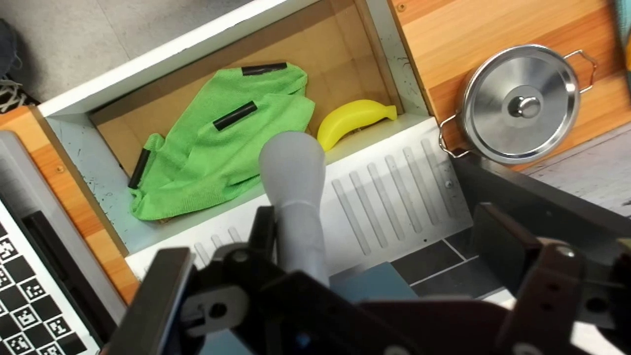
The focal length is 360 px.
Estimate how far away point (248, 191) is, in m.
0.400
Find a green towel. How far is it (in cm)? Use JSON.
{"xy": [236, 138], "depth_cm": 40.1}
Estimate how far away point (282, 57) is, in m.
0.399
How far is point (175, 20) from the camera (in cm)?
83.9
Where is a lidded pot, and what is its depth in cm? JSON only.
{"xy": [520, 103], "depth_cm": 29.5}
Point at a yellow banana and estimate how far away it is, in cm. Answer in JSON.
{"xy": [352, 121], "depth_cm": 40.3}
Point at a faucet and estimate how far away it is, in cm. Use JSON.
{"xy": [296, 172], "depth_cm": 18.5}
